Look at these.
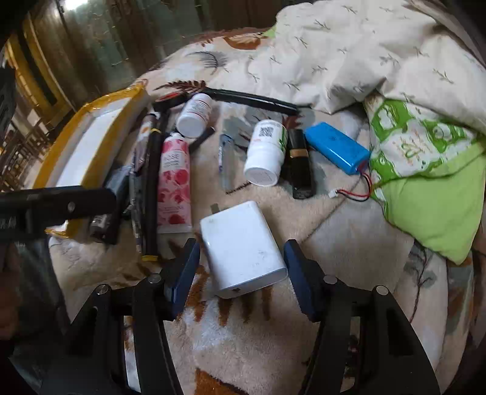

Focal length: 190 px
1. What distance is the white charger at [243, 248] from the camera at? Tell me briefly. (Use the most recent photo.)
About 114mm.
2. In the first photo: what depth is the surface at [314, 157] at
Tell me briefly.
200mm, roughly.
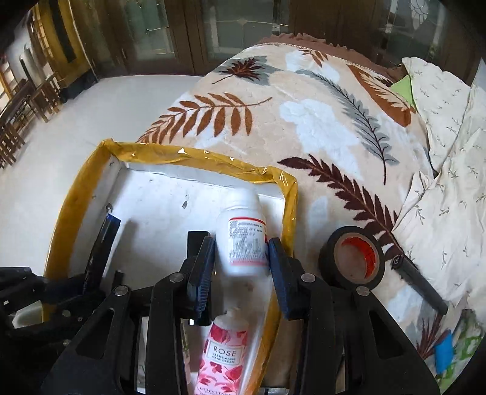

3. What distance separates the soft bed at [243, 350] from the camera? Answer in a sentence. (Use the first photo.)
Its depth is about 114mm.
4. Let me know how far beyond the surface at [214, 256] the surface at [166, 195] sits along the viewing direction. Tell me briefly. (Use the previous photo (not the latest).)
Around 64mm deeper.
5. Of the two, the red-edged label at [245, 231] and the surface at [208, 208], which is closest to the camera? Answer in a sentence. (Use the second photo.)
The red-edged label at [245, 231] is nearer the lens.
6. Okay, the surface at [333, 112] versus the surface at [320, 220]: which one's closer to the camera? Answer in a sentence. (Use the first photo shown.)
That would be the surface at [320, 220].
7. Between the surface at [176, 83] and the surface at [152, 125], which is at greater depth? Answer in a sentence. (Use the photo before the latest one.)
I'd go with the surface at [176, 83].
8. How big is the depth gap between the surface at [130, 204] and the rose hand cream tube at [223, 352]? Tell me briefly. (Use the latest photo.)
62mm more distance.
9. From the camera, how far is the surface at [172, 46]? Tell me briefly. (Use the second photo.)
Close to 926mm.
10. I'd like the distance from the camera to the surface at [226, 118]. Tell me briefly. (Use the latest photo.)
About 207mm.
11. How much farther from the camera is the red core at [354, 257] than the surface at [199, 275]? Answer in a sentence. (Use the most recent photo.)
The gap is 60mm.
